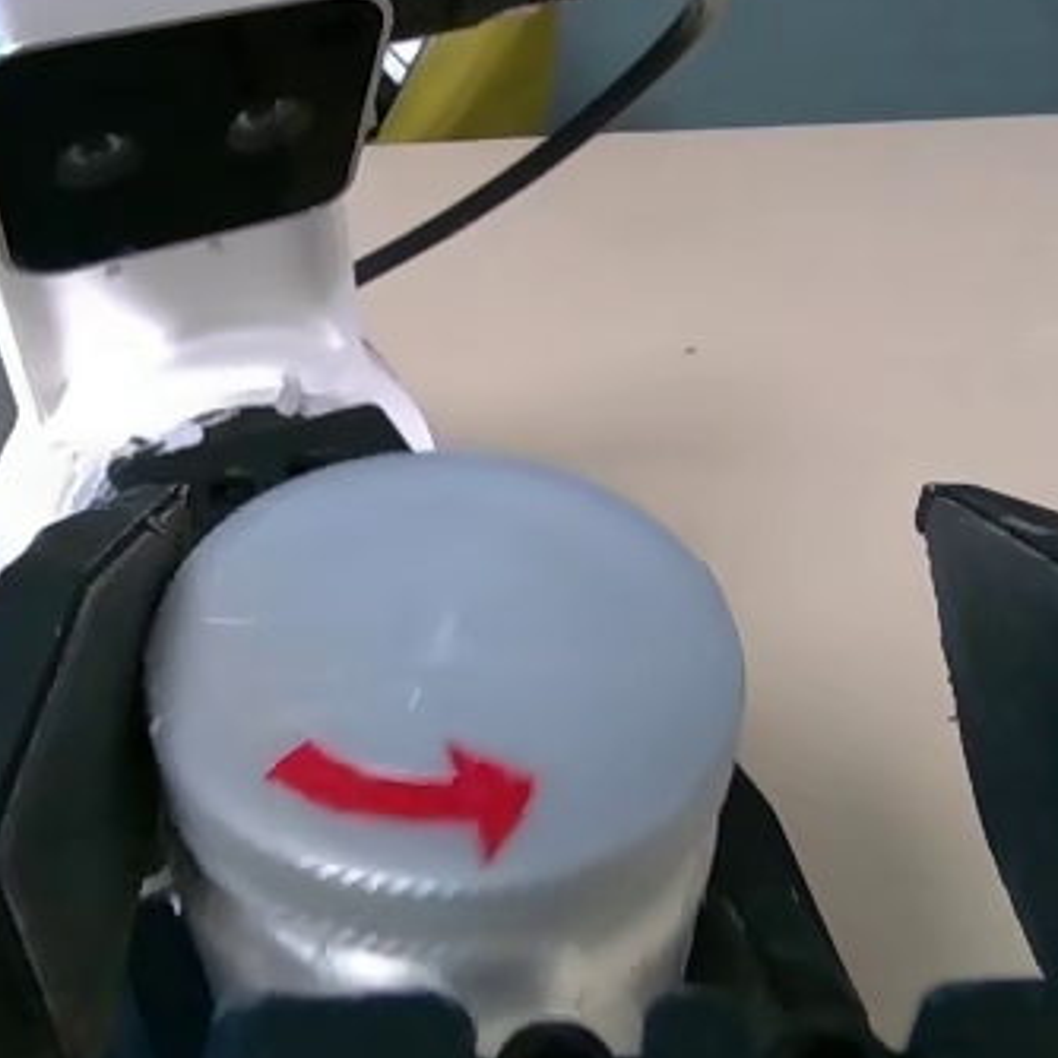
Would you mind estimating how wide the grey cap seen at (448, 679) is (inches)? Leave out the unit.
1.9
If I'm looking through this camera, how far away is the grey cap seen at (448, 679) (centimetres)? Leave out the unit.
10.2
